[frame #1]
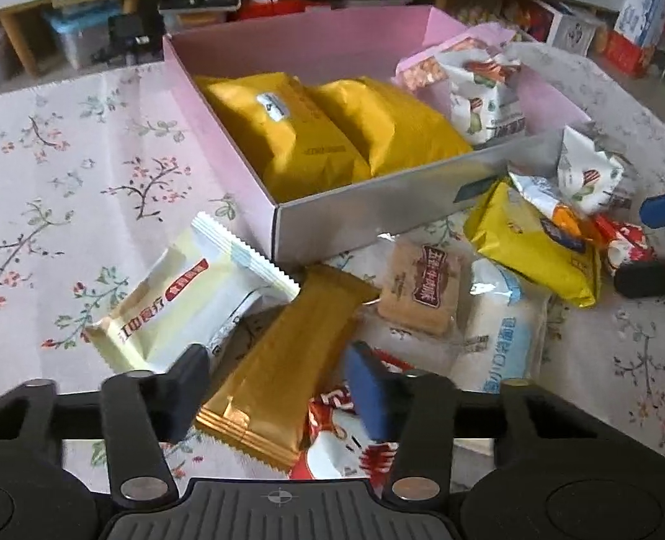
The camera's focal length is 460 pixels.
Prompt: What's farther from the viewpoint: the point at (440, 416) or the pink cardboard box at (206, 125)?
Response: pink cardboard box at (206, 125)

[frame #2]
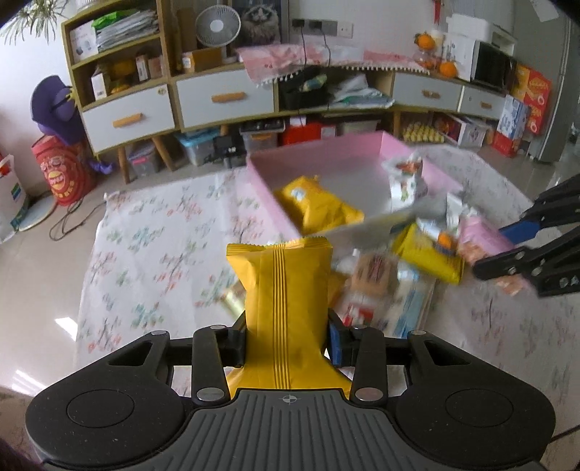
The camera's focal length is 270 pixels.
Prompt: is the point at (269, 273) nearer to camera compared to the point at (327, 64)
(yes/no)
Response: Yes

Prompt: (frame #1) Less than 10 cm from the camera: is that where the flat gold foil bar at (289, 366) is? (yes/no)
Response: No

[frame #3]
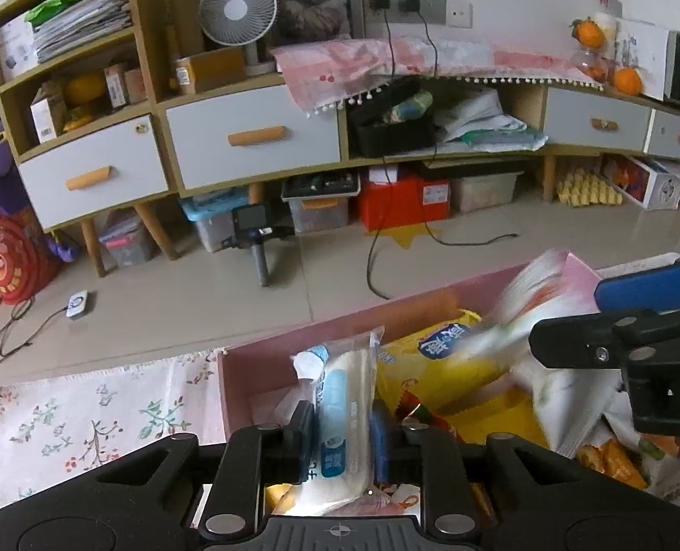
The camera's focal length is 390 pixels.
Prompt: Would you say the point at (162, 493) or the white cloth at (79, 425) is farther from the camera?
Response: white cloth at (79, 425)

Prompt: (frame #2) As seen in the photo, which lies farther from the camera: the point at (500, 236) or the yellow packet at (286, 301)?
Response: point at (500, 236)

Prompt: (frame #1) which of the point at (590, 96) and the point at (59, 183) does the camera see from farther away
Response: point at (590, 96)

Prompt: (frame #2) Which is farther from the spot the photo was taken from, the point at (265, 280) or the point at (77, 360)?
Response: point at (77, 360)

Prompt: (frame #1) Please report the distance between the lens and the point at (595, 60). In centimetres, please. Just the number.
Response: 141.2

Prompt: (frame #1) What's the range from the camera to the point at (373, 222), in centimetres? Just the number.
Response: 22.9

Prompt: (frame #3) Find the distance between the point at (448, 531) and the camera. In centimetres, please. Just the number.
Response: 5.3

